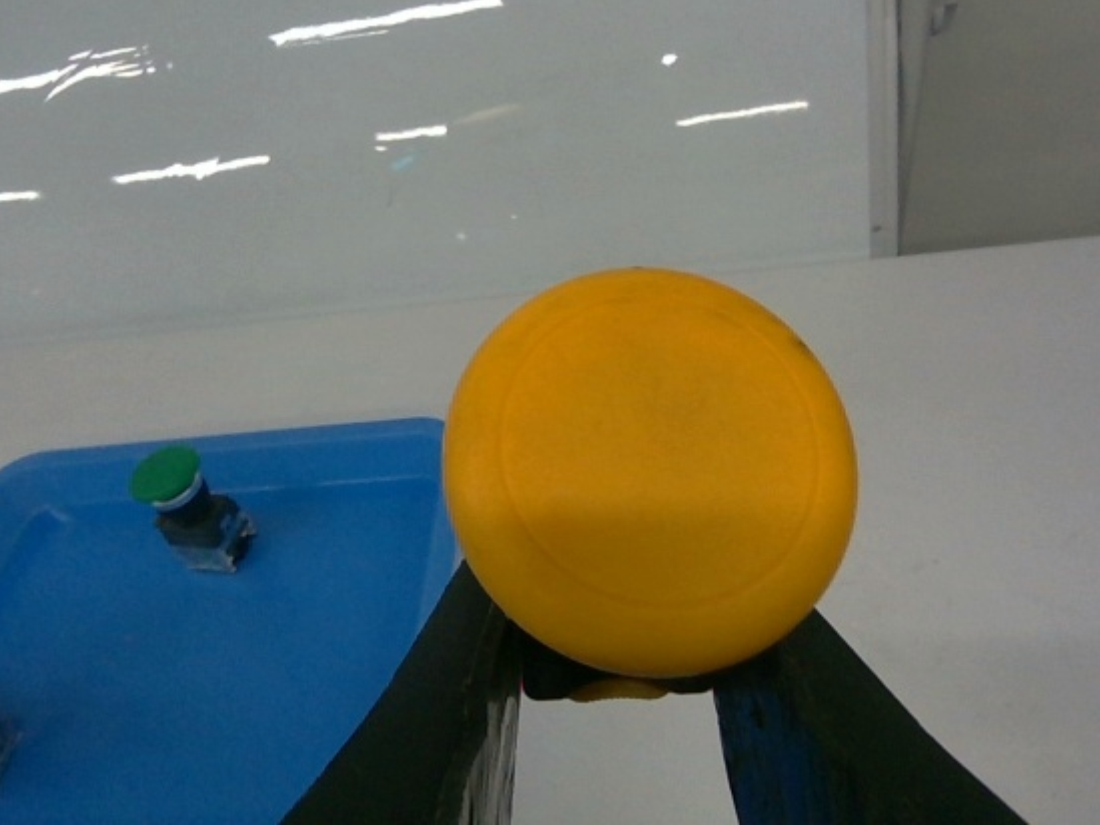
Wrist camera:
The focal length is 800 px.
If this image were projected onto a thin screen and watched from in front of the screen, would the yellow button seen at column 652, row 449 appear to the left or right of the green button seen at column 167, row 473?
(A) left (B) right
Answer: (B) right
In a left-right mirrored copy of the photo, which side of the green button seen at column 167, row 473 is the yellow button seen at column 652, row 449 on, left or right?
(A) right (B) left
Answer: (B) left
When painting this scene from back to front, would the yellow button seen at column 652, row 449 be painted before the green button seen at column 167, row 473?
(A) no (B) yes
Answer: (A) no
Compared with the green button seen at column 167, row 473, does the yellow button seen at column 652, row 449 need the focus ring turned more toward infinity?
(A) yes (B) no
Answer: (B) no
